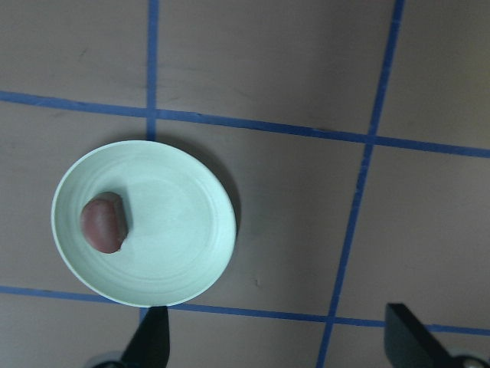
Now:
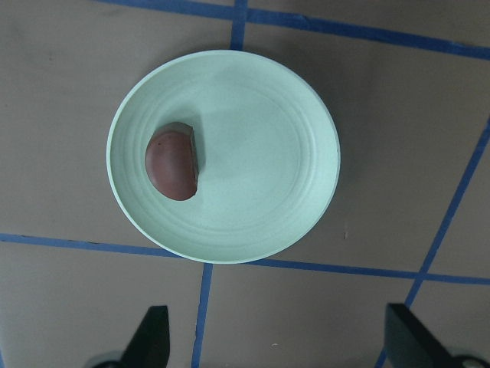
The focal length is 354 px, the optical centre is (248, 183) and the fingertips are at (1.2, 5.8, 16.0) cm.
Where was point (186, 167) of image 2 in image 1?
[111, 227]
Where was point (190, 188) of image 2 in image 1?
[115, 243]
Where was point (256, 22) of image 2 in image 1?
[163, 119]
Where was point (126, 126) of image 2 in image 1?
[68, 195]
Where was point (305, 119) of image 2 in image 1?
[208, 188]
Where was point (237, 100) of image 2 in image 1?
[154, 174]
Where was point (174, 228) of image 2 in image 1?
[111, 277]
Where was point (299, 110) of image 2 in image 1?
[202, 181]
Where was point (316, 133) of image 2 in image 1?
[217, 198]
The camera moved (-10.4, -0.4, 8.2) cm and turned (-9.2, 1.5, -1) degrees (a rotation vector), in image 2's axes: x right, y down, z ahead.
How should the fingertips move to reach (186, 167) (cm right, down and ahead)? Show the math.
In image 1: (111, 227)
Lens distortion: small
Without the rotation = (111, 227) rotated by (9.2, -1.5, 1) degrees = (101, 168)
Shift in x = 101 − 186 = -85 px
Pixels from centre = 101 − 248 = -147 px
Depth = (focal length × move right − pixels from centre × move ahead) ÷ shift = (354 × (-10.4) − (-147) × 8.2) ÷ (-85) = (-3681.6 − (-1205.4)) ÷ (-85) = -2476.2 ÷ (-85) = 29.1 cm
Right of the camera = (x − centre x) × depth ÷ focal length = (186 − 248) × 29.1 ÷ 354 = -5.1 cm
Down from the camera = (y − centre y) × depth ÷ focal length = (167 − 183) × 29.1 ÷ 354 = -1.3 cm
Offset = (right, down, depth) − fingertips = (-5.1, -1.3, 29.1) − (1.2, 5.8, 16.0) = (-6.3, -7.1, 13.1) cm
Between the fingers? no
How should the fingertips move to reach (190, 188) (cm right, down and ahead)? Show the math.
In image 1: (115, 243)
Lens distortion: small
Without the rotation = (115, 243) rotated by (9.2, -1.5, 1) degrees = (106, 184)
Shift in x = 106 − 190 = -84 px
Pixels from centre = 106 − 248 = -142 px
Depth = (focal length × move right − pixels from centre × move ahead) ÷ shift = (354 × (-10.4) − (-142) × 8.2) ÷ (-84) = (-3681.6 − (-1164.4)) ÷ (-84) = -2517.2 ÷ (-84) = 30.0 cm
Right of the camera = (x − centre x) × depth ÷ focal length = (190 − 248) × 30.0 ÷ 354 = -4.9 cm
Down from the camera = (y − centre y) × depth ÷ focal length = (188 − 183) × 30.0 ÷ 354 = 0.4 cm
Offset = (right, down, depth) − fingertips = (-4.9, 0.4, 30.0) − (1.2, 5.8, 16.0) = (-6.1, -5.4, 14.0) cm
Between the fingers? no
